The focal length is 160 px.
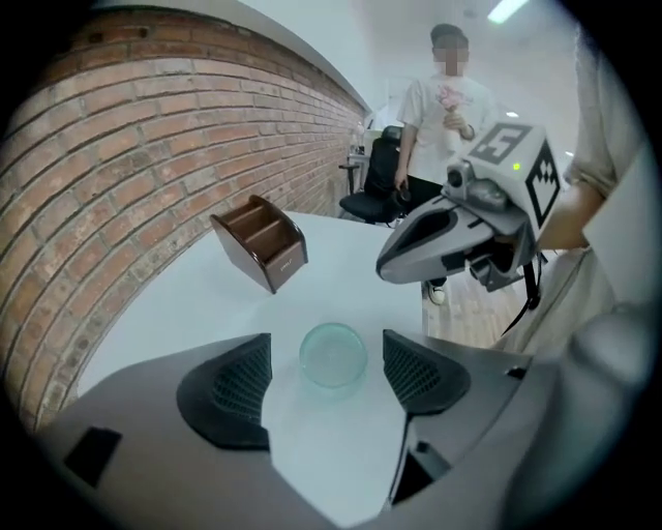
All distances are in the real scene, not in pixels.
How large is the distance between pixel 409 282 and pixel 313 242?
26.8cm

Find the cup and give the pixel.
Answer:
(333,354)

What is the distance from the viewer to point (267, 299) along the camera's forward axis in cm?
25.7

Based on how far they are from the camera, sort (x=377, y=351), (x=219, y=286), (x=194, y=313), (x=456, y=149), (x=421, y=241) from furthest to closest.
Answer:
(x=456, y=149) → (x=219, y=286) → (x=194, y=313) → (x=377, y=351) → (x=421, y=241)

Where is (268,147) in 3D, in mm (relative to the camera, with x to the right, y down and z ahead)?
(-255, -481, 553)

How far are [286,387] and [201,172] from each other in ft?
1.816

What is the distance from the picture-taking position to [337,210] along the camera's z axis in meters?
1.702

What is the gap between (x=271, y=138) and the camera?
1.797ft

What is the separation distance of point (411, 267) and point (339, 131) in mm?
1627

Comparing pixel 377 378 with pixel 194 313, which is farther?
pixel 194 313

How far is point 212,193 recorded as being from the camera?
399mm

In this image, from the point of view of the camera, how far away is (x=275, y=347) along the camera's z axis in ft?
0.653

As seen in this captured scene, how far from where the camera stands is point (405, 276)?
13.3 cm

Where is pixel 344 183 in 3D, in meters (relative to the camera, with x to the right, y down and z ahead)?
(0.196, -0.910, 1.729)

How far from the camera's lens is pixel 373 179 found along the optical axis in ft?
4.441

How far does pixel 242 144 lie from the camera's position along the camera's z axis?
1.430ft

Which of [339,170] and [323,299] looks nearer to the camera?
[323,299]

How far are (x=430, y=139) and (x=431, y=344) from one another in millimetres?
905
